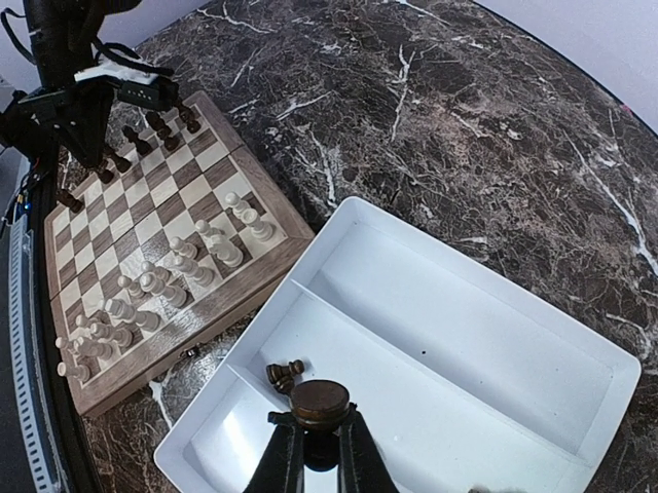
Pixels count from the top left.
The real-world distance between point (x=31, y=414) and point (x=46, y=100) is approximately 353 millimetres.
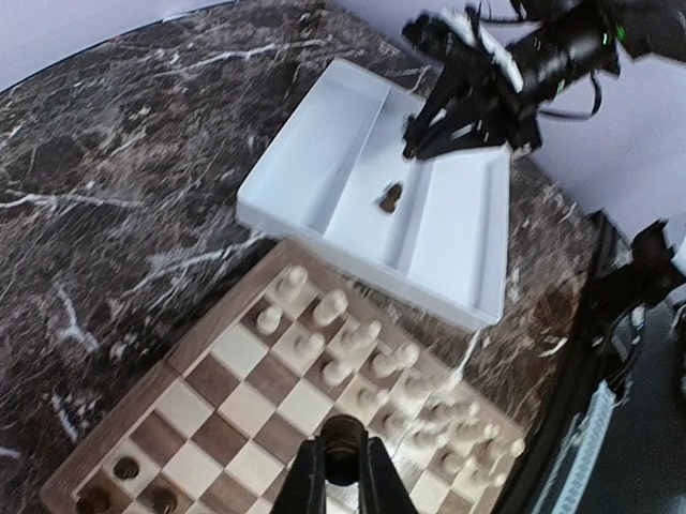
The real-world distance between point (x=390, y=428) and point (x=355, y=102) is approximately 381 millimetres.
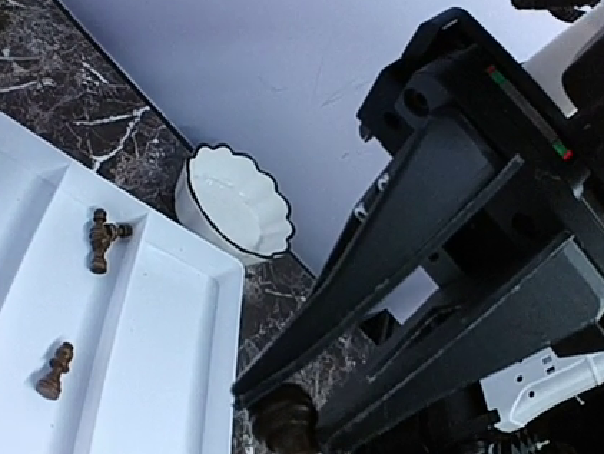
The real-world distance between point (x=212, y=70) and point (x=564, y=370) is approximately 510 millimetres.
